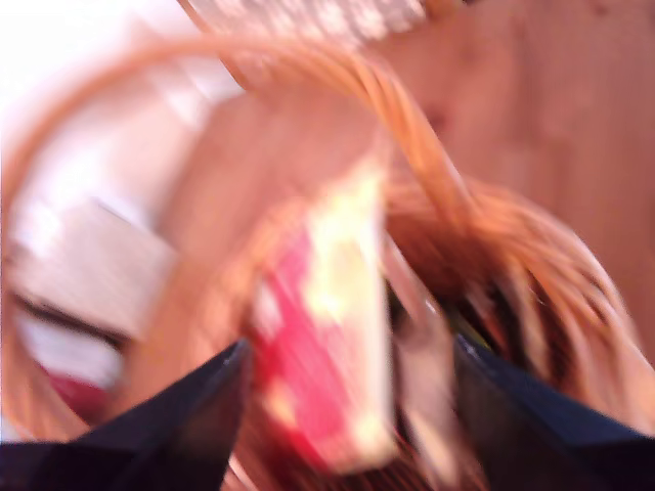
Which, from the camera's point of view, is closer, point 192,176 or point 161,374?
point 161,374

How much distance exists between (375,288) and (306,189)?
301 mm

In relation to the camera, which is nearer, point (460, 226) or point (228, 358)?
point (228, 358)

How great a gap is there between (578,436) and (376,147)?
0.370 m

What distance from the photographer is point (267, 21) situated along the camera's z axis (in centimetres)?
57.5

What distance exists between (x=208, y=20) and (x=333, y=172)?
1.051 feet

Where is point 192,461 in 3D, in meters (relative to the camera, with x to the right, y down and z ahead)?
(-0.029, 0.043, 0.095)

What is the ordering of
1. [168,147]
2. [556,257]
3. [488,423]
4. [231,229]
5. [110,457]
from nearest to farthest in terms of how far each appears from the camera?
[110,457]
[488,423]
[556,257]
[231,229]
[168,147]

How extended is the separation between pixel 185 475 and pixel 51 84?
0.591 meters

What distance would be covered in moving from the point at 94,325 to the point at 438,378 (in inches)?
16.56

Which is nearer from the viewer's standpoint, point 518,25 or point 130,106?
point 518,25

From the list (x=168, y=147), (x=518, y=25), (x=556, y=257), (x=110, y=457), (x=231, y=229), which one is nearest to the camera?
(x=110, y=457)

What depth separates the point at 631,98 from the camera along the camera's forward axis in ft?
1.001

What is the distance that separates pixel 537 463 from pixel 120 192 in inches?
24.18

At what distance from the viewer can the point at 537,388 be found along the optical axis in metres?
0.098

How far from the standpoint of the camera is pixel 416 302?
21.9cm

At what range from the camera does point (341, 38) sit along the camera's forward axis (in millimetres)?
553

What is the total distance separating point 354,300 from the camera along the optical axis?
174 millimetres

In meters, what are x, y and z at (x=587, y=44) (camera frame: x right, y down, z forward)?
(0.188, -0.154, 0.345)

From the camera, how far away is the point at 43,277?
1.450 ft

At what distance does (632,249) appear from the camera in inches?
10.36

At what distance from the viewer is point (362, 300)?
0.560 ft

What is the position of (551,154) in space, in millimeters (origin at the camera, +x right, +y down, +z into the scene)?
(149, -66, 320)
